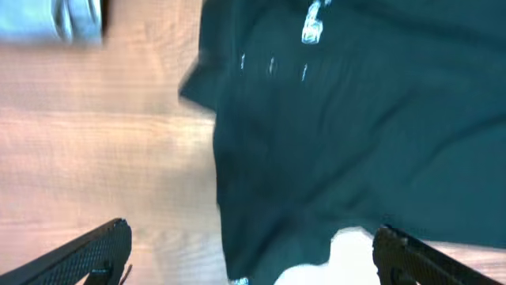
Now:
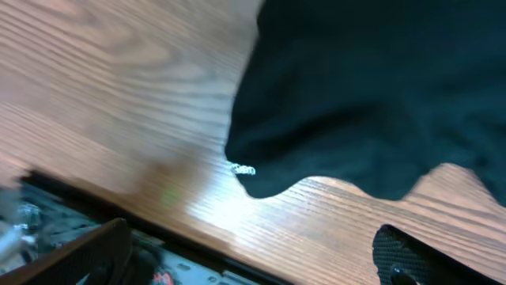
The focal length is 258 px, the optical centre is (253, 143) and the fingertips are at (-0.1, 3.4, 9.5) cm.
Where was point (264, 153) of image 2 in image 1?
[248, 266]
